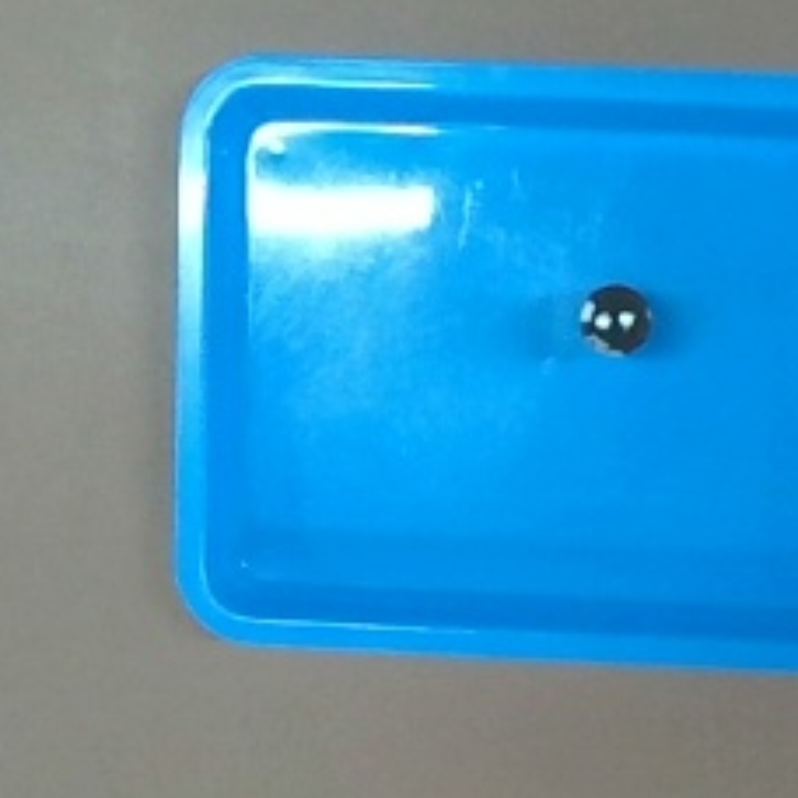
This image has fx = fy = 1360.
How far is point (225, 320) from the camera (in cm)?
62.6
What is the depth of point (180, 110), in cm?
62.3
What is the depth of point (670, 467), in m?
0.638
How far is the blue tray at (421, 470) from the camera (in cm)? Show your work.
Real size ≈ 26.3 cm
Edge pixels: (537, 655), (564, 68)
Apparent size = sqrt((564 - 537)^2 + (655 - 68)^2) = 588 px
Distance = focal length * real size / apparent size = 1360 * 26.3 / 588 = 60.8 cm
